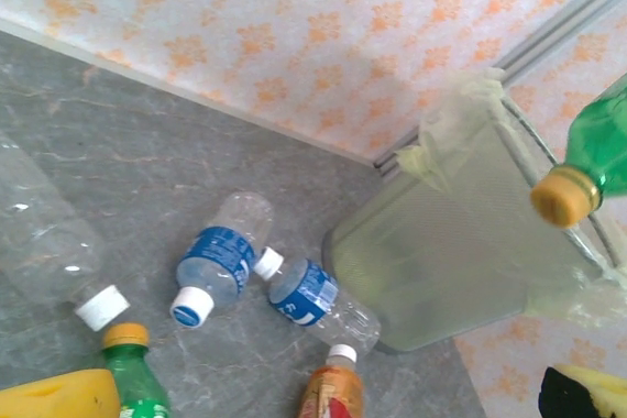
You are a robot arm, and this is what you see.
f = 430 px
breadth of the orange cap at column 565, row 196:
3.1 cm
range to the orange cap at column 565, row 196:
22.7 cm
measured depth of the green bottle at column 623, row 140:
22.7 cm
